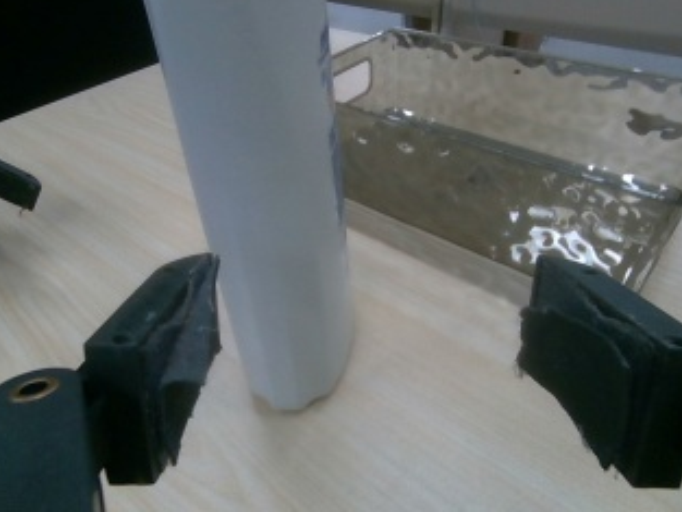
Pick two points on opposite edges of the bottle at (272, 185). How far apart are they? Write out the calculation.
Physical size ~ 5.3 cm
Edge pixels: (199, 204), (340, 168)
Apparent size = sqrt((340 - 199)**2 + (204 - 168)**2) = 146 px
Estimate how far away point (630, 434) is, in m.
0.071
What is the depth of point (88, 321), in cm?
28.0
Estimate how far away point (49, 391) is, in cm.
6.3
